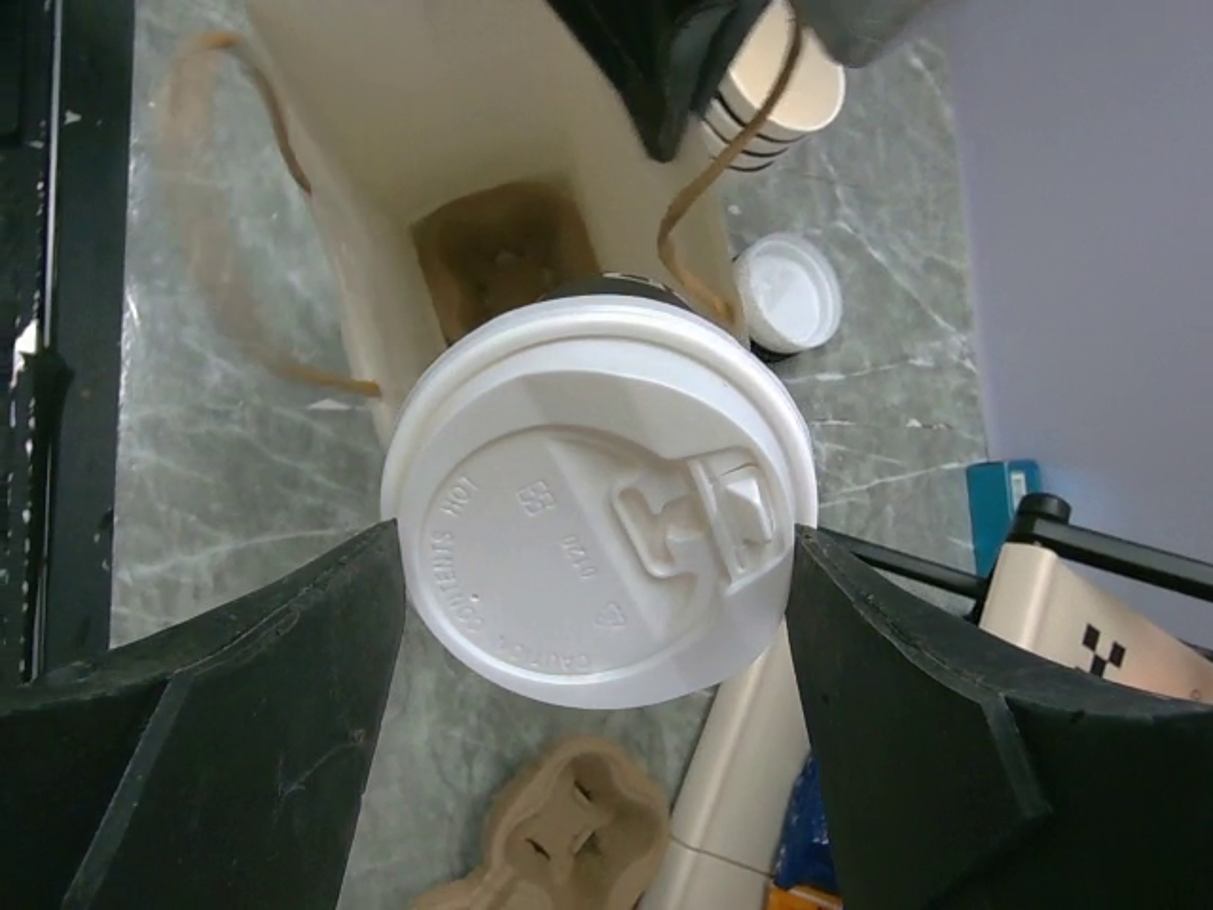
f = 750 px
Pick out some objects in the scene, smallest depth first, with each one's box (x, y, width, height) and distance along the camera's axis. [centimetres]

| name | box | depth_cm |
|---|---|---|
| white plastic lid | [381, 296, 436, 413] | 13.7 |
| beige plastic machine | [641, 628, 168, 282] | 52.2 |
| white plastic lid | [733, 233, 109, 122] | 58.2 |
| teal box | [967, 461, 74, 117] | 67.5 |

